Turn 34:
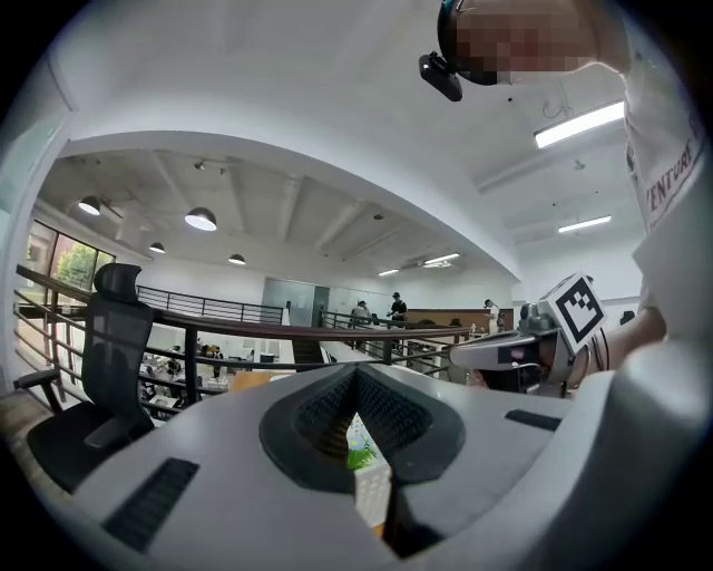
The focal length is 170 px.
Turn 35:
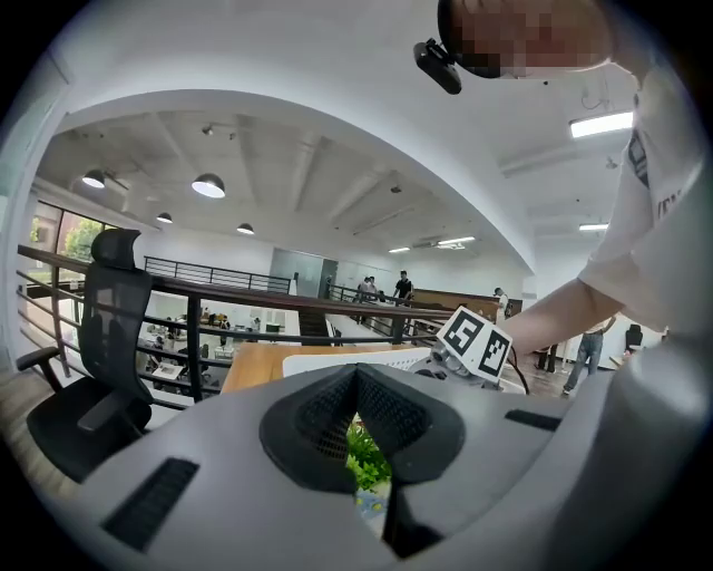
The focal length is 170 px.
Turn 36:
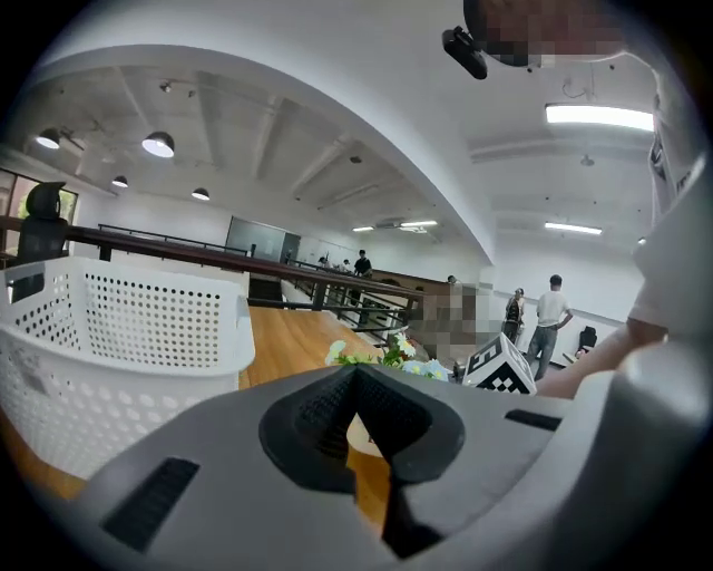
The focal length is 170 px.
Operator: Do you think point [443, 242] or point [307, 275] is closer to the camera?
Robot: point [307, 275]
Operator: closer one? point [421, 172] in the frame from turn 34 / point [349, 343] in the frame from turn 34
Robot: point [421, 172] in the frame from turn 34
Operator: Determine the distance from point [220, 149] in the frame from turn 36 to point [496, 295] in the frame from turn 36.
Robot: 8.76m
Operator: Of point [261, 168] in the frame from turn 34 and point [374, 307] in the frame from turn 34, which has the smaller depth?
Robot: point [261, 168] in the frame from turn 34
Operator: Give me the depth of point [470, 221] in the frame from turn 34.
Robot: 2.20m
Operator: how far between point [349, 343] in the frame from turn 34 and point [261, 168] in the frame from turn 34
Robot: 5.08m
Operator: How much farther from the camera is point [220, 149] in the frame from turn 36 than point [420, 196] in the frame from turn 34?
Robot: 1.59m
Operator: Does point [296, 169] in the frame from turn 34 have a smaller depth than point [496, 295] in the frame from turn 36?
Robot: yes
